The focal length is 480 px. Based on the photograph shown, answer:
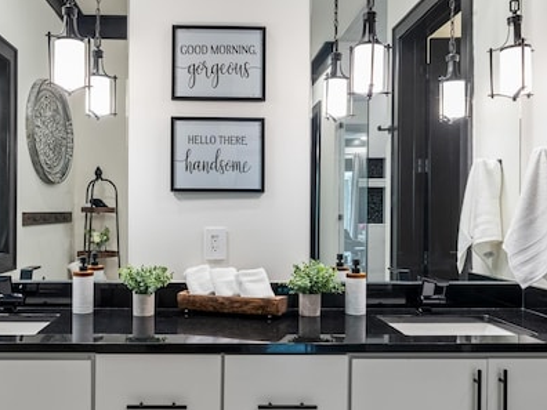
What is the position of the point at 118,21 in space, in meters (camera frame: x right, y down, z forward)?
(-0.63, -0.75, 1.93)

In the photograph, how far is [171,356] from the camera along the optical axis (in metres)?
1.38

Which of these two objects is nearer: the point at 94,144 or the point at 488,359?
the point at 488,359

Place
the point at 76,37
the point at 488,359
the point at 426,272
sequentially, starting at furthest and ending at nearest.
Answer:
the point at 426,272 > the point at 76,37 > the point at 488,359

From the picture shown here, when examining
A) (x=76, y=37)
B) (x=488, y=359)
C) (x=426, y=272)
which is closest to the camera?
(x=488, y=359)

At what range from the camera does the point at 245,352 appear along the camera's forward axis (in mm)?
1412

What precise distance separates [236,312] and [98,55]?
116 centimetres

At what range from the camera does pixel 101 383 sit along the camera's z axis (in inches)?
53.2

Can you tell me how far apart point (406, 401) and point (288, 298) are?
0.61 meters

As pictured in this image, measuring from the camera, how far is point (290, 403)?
1.42m

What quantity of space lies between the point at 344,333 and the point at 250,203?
649 millimetres

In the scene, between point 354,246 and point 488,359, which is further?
point 354,246

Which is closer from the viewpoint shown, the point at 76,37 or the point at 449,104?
the point at 76,37

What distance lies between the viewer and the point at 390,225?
2.08 metres

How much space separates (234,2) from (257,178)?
72cm

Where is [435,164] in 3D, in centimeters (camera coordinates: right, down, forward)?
(67, -17, 214)

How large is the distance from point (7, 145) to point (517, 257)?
2.01 meters

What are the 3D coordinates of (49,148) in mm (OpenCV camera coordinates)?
(-911, -231, 1878)

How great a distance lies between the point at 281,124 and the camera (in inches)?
78.1

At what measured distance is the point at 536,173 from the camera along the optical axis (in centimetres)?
184

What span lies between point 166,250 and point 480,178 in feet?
4.28

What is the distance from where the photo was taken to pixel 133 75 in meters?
1.91

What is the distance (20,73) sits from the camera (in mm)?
1886
